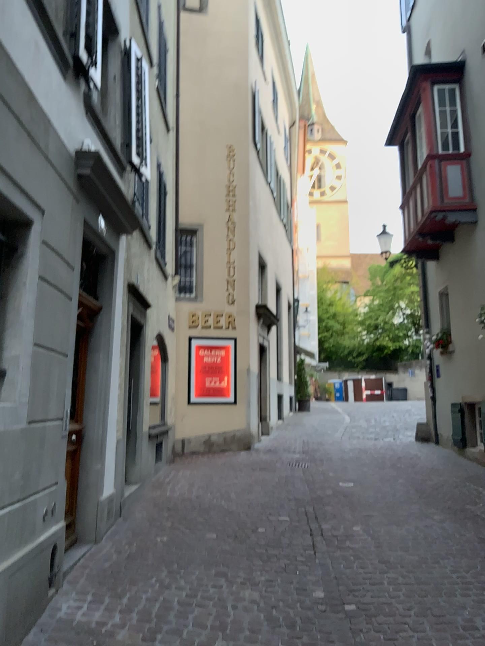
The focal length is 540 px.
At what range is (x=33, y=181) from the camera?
9.71 ft

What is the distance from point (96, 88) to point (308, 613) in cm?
401

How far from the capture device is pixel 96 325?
475 centimetres

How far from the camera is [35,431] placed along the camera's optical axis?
10.2 feet

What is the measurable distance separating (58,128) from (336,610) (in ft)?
11.6

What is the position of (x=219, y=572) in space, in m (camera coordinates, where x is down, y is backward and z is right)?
(1.86, -4.01, -0.18)

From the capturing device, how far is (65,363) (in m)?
3.71

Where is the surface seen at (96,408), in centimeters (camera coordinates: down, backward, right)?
(76, -470, -128)

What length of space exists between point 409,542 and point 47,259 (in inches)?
150

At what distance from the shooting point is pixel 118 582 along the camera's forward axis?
12.2 ft

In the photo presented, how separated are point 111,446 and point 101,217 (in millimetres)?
2053

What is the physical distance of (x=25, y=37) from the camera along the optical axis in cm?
285

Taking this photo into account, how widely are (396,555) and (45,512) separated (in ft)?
9.29

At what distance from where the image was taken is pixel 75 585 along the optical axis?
3.65 metres

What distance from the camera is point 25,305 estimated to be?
2922mm

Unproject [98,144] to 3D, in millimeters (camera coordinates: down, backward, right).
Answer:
(-1403, -4297, -1146)

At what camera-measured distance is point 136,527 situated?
191 inches
